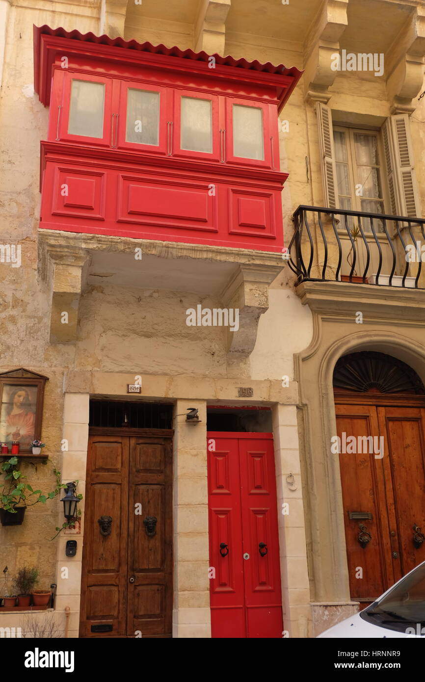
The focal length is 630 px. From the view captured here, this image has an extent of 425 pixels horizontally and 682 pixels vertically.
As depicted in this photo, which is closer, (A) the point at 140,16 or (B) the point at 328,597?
(B) the point at 328,597

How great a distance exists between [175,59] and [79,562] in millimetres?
5699

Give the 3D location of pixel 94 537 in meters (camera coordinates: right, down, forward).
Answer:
(-1.29, 2.15, 6.90)

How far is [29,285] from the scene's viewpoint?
735 cm

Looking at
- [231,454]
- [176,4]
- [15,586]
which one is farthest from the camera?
[176,4]

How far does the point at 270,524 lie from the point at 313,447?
1030 millimetres

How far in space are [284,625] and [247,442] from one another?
2.06m

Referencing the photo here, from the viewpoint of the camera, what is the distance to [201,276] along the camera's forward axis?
7.44m

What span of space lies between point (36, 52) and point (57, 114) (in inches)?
41.0

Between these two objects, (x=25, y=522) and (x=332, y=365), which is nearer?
(x=25, y=522)

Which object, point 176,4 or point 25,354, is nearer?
point 25,354

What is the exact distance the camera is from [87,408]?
7.00 meters

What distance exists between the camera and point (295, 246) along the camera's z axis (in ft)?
27.1

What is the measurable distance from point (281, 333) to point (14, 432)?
3.38 metres

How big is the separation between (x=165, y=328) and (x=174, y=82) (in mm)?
2900

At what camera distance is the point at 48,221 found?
21.6 ft

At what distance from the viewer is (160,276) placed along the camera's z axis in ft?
24.3

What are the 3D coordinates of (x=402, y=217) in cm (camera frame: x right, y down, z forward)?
(252, -163, 834)

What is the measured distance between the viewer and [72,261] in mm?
6676

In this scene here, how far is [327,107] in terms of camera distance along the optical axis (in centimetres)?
903

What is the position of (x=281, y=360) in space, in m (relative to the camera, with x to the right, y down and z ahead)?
(0.86, 0.25, 7.80)

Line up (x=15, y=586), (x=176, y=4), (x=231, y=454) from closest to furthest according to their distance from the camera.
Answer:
(x=15, y=586) → (x=231, y=454) → (x=176, y=4)

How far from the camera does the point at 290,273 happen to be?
8188mm
